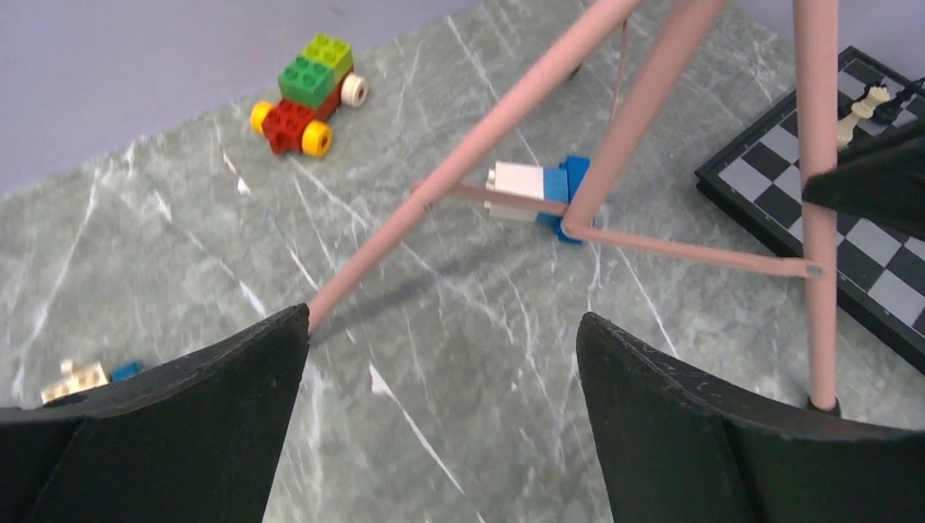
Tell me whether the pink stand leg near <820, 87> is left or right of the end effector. Right
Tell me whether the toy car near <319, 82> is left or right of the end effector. Left
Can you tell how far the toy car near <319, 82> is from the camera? 37.3 centimeters
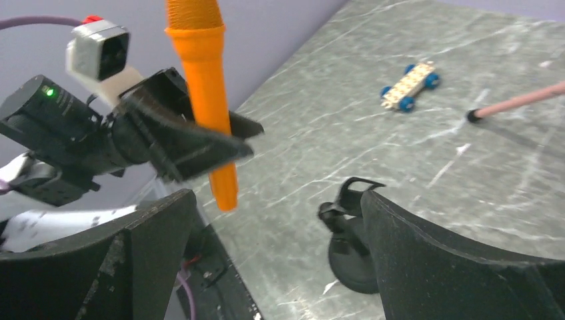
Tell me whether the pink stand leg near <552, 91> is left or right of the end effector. Right
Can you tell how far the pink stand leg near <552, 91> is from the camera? 31.9 centimeters
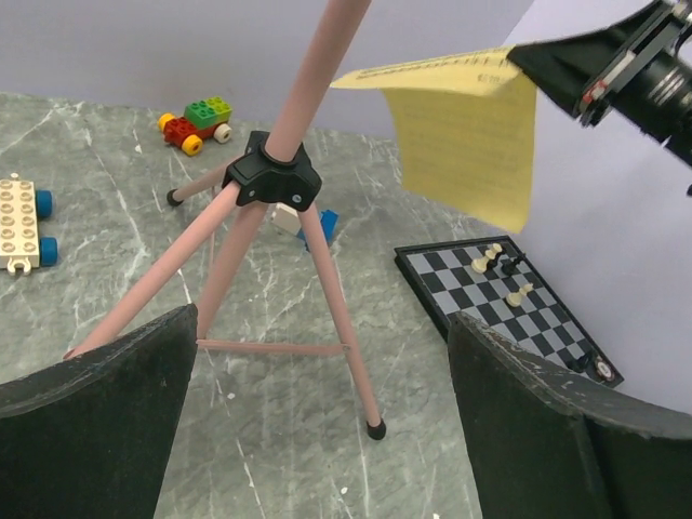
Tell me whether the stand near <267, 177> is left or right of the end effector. Left
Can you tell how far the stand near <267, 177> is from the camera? 28.3 centimeters
